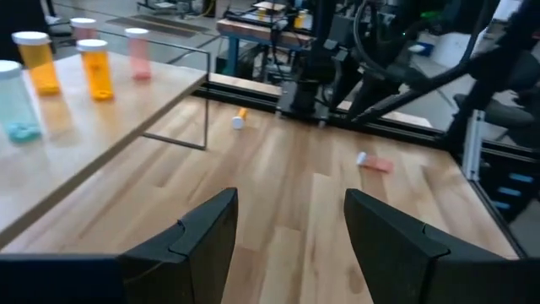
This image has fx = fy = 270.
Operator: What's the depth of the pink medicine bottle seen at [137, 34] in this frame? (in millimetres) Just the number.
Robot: 343
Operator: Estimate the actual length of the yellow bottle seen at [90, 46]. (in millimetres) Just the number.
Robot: 63
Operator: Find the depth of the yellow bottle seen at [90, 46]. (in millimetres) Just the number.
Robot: 278
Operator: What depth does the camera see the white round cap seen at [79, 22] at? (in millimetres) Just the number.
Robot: 346
